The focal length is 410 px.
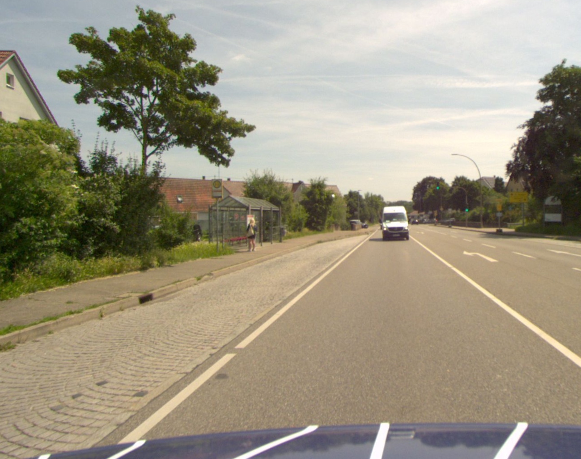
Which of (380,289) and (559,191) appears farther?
(559,191)

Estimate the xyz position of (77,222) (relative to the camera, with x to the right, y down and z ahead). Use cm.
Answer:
(-547, -21, 1267)

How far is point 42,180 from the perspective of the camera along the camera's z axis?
9.44 meters

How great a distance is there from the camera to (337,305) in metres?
8.07

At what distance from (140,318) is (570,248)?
18796 mm

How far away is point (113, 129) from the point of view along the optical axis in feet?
48.9

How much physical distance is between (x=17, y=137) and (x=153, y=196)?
4785 millimetres

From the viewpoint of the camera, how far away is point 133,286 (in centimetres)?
1121

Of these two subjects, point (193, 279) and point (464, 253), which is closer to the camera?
point (193, 279)

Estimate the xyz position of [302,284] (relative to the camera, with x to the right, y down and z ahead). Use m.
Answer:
(0.45, 1.49, 11.20)

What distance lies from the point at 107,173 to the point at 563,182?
30.0 metres

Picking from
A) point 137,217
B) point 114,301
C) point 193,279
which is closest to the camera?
point 114,301

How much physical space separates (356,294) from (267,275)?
4.65 meters

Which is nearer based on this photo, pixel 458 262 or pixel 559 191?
pixel 458 262

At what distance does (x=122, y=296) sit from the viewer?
10.1 meters

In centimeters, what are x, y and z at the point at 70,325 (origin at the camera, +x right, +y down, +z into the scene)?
(-332, 152, 754)

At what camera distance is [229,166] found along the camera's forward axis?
617 inches

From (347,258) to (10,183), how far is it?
11.5 meters

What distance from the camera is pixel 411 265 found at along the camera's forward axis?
14053 millimetres

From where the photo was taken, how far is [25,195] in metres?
8.77

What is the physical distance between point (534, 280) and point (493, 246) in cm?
1204

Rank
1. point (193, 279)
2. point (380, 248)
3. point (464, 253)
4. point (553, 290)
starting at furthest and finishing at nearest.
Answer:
point (380, 248)
point (464, 253)
point (193, 279)
point (553, 290)

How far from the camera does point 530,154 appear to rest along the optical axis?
101ft
